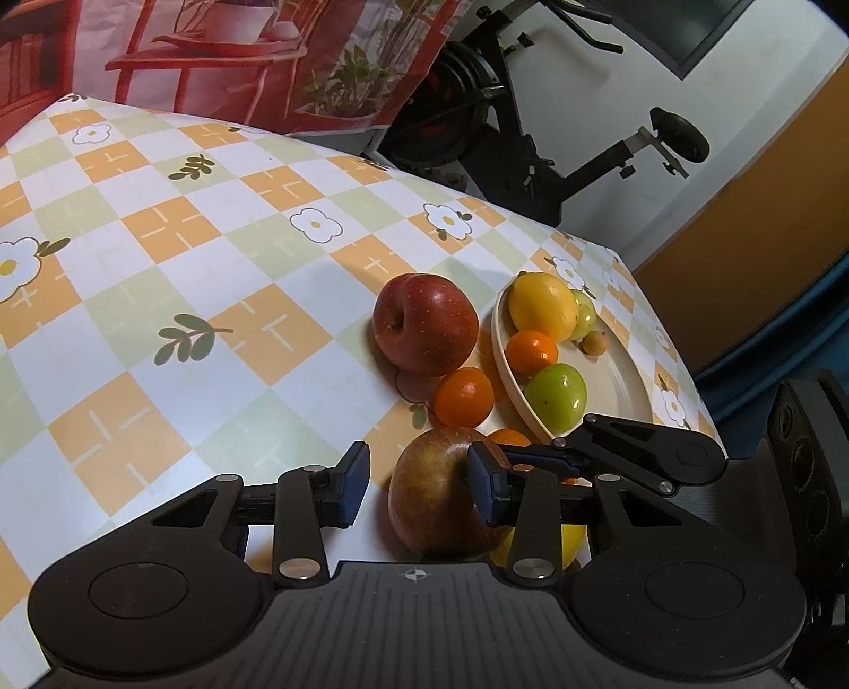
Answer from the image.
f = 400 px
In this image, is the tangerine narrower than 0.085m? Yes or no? Yes.
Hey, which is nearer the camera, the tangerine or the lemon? tangerine
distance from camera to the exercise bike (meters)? 0.989
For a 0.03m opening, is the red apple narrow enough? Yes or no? No.
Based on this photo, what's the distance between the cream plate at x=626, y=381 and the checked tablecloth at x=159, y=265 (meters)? 0.417
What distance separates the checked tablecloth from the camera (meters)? 0.205
